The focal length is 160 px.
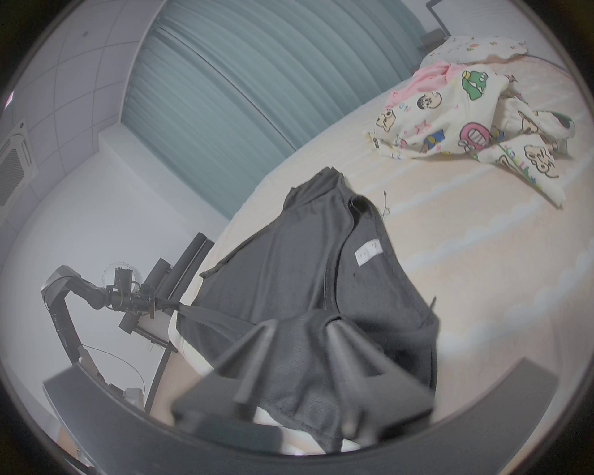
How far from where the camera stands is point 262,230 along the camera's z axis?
1.455ft

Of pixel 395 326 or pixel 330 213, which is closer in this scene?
pixel 395 326

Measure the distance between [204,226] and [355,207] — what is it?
252.9 cm

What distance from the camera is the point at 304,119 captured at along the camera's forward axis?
50.65 inches

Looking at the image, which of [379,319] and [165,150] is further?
[165,150]

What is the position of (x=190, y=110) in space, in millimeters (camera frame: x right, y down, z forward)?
(-1216, -1453, 1307)

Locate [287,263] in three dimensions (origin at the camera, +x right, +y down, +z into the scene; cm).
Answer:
(-1.5, 4.2, 26.2)

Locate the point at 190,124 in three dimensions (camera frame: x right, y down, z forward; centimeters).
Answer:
(-128.2, -135.0, 144.3)

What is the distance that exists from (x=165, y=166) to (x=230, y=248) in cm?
251.0

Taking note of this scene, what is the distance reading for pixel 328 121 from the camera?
1.253 m

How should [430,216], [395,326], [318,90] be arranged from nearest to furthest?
[395,326] < [430,216] < [318,90]

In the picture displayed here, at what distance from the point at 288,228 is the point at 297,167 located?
506mm

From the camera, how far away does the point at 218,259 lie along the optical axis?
2.057 feet

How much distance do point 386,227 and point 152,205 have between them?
8.871 feet

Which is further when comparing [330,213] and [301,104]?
[301,104]

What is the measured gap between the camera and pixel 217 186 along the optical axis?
82.21 inches

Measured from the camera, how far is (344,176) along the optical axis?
1.081 ft

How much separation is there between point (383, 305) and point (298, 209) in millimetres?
281

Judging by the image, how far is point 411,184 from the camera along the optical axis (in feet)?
0.600

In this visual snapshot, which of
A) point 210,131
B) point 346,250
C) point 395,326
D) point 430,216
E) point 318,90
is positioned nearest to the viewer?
point 395,326

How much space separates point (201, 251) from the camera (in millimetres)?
2042

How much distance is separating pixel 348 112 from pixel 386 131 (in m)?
1.341

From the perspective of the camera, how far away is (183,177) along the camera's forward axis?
2.030 metres
